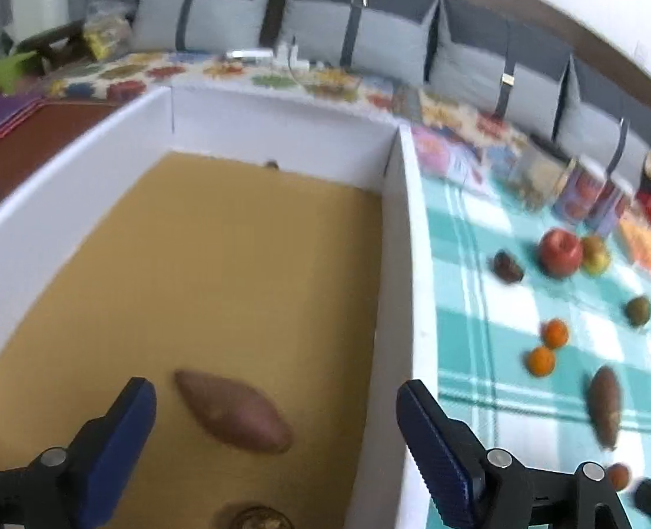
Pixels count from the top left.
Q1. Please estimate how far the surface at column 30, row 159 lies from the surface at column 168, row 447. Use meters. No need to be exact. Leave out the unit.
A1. 0.67

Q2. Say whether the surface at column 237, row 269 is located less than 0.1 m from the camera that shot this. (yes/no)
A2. no

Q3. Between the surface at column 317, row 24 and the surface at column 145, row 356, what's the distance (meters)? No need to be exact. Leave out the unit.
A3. 1.26

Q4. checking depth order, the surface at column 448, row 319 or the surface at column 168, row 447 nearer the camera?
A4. surface at column 168, row 447

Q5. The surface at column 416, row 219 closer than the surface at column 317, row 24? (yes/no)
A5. yes

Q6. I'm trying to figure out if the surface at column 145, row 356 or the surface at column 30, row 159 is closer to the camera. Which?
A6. surface at column 145, row 356

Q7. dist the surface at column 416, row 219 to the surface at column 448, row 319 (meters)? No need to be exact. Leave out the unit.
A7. 0.12

